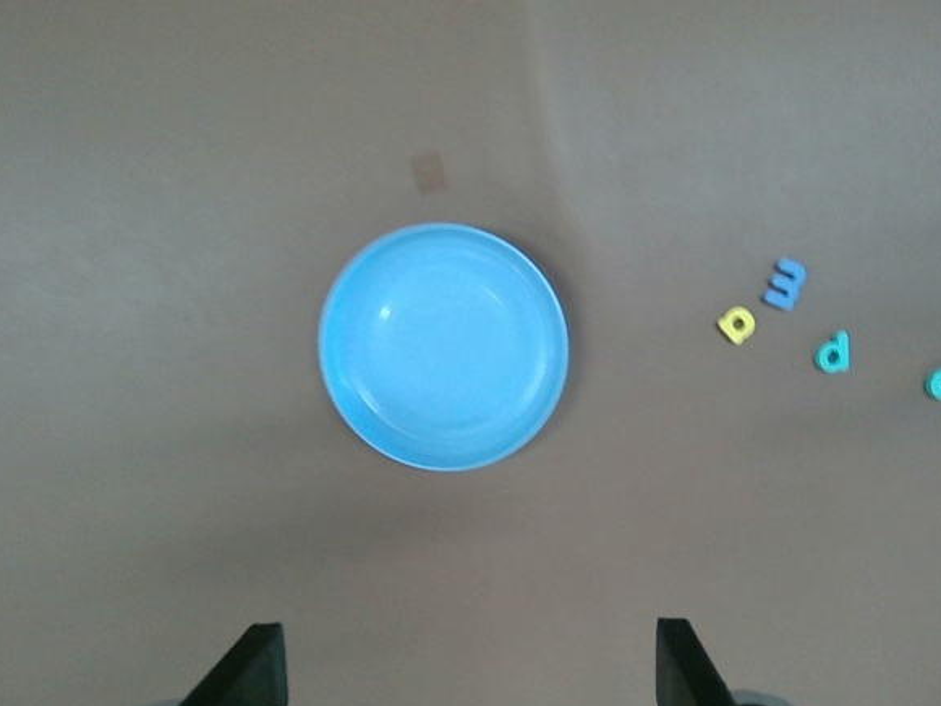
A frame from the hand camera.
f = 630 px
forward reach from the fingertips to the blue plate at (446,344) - 0.362m
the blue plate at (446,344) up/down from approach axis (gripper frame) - 0.073m up
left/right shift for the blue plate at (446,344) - 0.046m to the left
